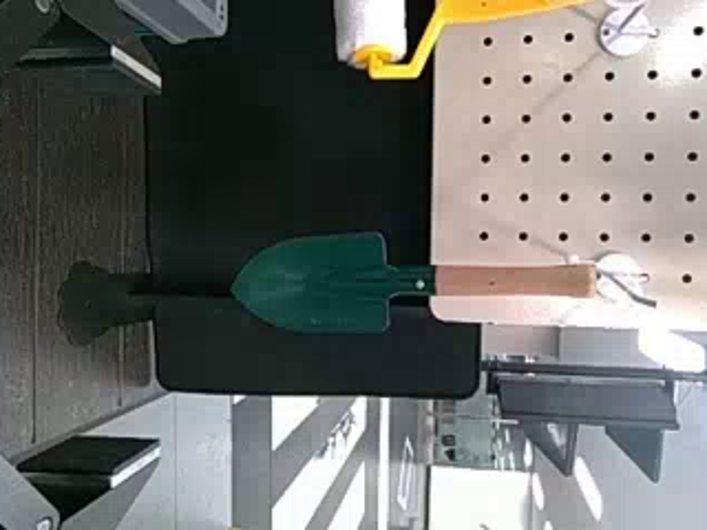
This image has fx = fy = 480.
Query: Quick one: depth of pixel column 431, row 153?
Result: 38.7 centimetres
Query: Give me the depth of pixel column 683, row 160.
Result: 33.6 centimetres
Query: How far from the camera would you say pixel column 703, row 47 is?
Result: 33.2 centimetres
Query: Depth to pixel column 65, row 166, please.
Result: 35.0 centimetres
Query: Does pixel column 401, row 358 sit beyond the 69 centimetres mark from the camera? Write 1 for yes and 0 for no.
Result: 0
